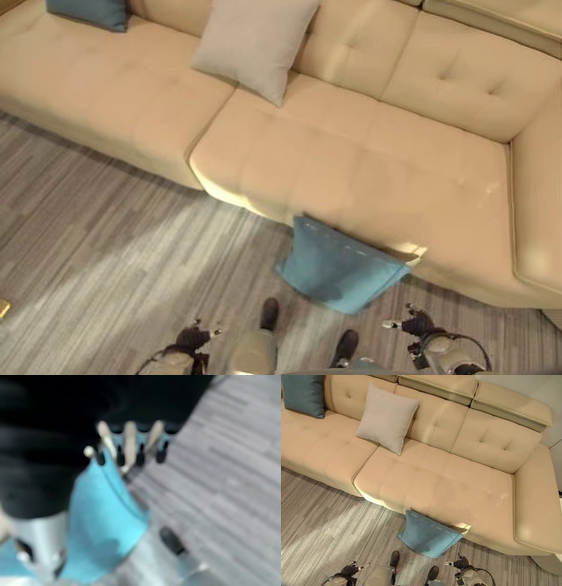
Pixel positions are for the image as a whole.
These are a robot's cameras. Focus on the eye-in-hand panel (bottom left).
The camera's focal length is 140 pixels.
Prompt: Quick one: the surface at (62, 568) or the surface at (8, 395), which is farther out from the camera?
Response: the surface at (62, 568)

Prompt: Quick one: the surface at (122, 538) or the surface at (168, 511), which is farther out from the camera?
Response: the surface at (168, 511)

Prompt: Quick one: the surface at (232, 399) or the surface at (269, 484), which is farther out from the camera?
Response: the surface at (232, 399)

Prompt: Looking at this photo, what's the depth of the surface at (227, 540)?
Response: 553 millimetres

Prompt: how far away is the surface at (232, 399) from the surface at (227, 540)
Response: 808 millimetres

